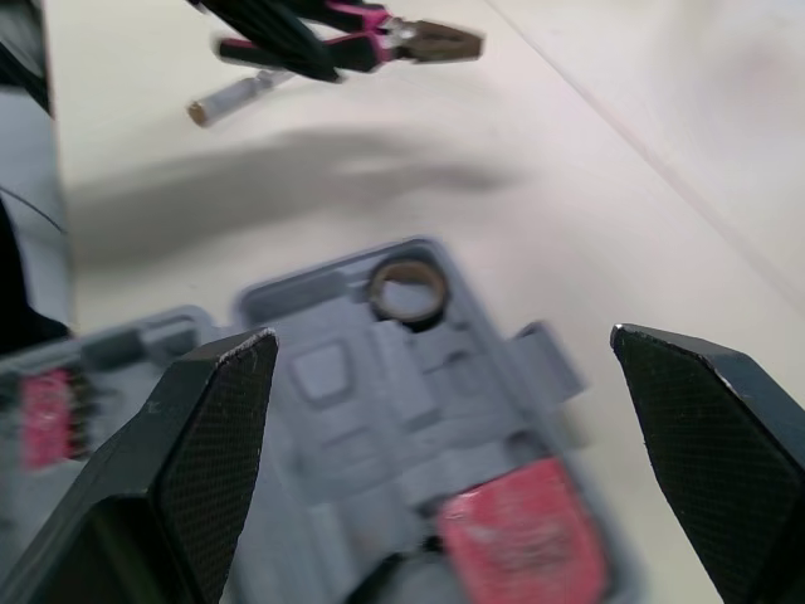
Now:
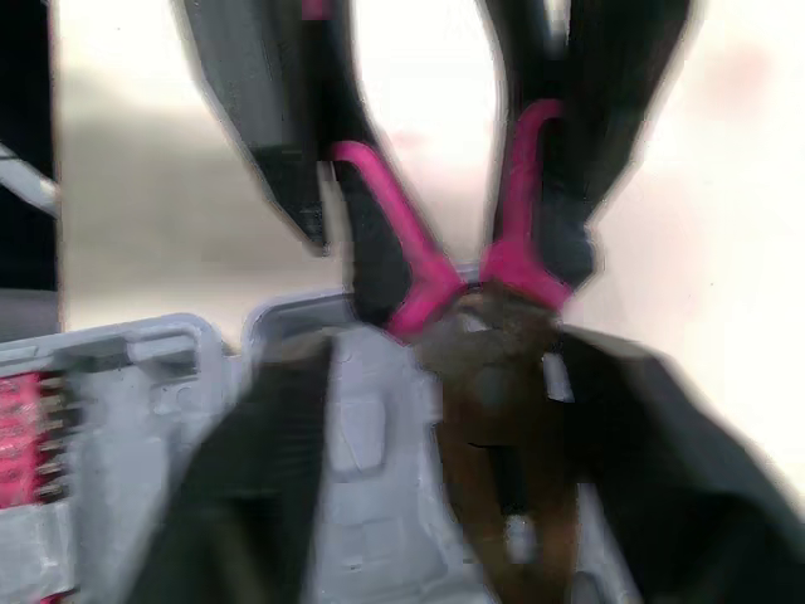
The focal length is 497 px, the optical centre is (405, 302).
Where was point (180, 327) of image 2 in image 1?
[181, 314]
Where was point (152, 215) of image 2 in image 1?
[148, 262]
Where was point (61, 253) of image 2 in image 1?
[75, 297]
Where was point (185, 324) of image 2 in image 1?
[185, 311]
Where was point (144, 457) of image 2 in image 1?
hidden
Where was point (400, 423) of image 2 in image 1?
[358, 359]
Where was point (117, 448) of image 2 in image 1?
hidden
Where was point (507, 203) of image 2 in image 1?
moved
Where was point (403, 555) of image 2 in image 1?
[378, 450]
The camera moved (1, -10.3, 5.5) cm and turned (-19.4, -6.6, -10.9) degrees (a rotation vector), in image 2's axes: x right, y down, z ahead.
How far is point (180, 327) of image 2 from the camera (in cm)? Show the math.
Match in image 1: (181, 314)
Lens distortion: small
With the camera's turn undone = (181, 314) rotated by (19.4, 6.6, 10.9) degrees = (253, 105)
Parallax in y = 105 − 327 = -222 px
Pixels from centre = 105 − 302 = -197 px
Depth = (focal length × move down − pixels from centre × move ahead) ÷ parallax = (497 × (-10.3) − (-197) × 5.5) ÷ (-222) = (-5119.1 − (-1083.5)) ÷ (-222) = -4035.6 ÷ (-222) = 18.2 cm
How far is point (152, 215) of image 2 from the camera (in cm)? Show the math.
Match in image 1: (148, 262)
Lens distortion: small
With the camera's turn undone = (148, 262) rotated by (19.4, 6.6, 10.9) degrees = (224, 41)
Parallax in y = 41 − 215 = -174 px
Pixels from centre = 41 − 302 = -261 px
Depth = (focal length × move down − pixels from centre × move ahead) ÷ parallax = (497 × (-10.3) − (-261) × 5.5) ÷ (-174) = (-5119.1 − (-1435.5)) ÷ (-174) = -3683.6 ÷ (-174) = 21.2 cm
